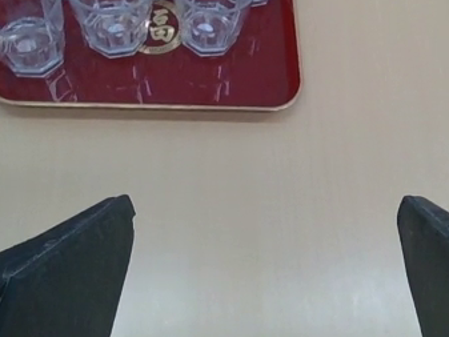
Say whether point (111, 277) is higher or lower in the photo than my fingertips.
lower
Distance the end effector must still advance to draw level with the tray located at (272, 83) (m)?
0.231 meters
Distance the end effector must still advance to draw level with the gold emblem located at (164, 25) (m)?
0.271 meters
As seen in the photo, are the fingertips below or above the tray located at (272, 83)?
below
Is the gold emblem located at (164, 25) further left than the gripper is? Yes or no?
yes
